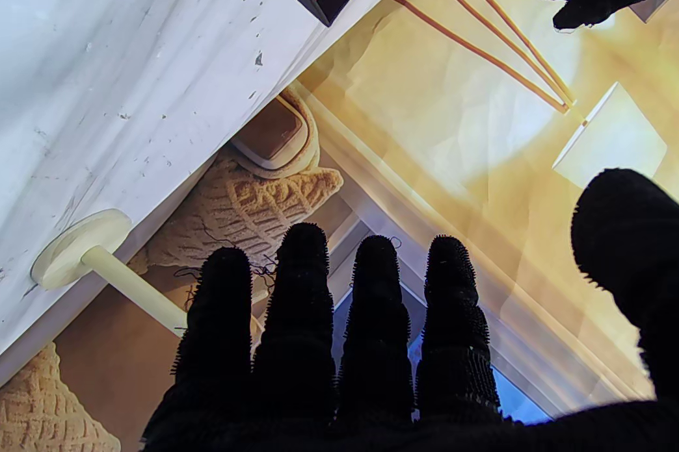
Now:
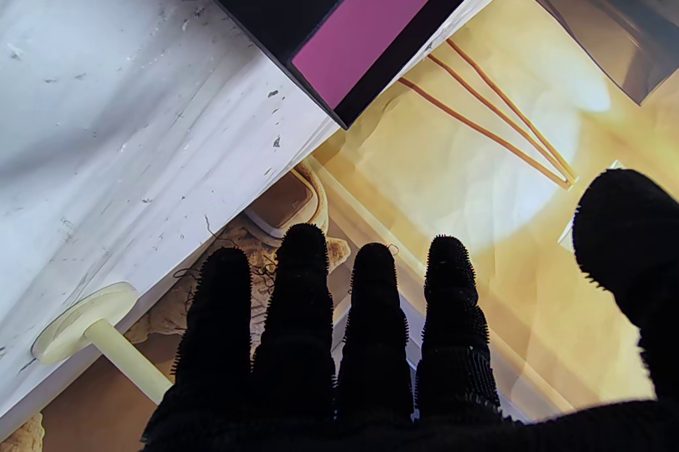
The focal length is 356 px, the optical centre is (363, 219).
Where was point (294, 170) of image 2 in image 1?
[280, 97]
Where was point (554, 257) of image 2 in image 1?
[548, 183]
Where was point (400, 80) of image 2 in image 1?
out of view
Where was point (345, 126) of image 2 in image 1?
[326, 21]
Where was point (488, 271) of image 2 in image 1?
[481, 199]
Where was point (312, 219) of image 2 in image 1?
[303, 149]
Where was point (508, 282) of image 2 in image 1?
[501, 208]
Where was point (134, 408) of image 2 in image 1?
[144, 334]
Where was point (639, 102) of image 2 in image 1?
[644, 19]
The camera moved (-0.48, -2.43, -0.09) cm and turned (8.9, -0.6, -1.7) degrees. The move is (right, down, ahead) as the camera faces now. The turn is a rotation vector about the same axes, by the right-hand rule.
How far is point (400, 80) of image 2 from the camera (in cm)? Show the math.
In image 1: out of view, so can't triangulate
Estimated depth ≈ 65.5 cm
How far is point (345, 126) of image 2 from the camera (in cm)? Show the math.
In image 1: (326, 21)
Lens distortion: small
Corrected for the turn = (326, 21) rotated by (-8.9, 0.6, 1.7) degrees = (337, 87)
Shift in y = 87 − 126 = -39 px
Pixels from centre = 87 − 219 = -132 px
Depth = (focal length × move down − pixels from centre × move ahead) ÷ shift = (356 × (-2.43) − (-132) × (-0.09)) ÷ (-39) = (-865.08 − 11.88) ÷ (-39) = -876.96 ÷ (-39) = 22.5 cm
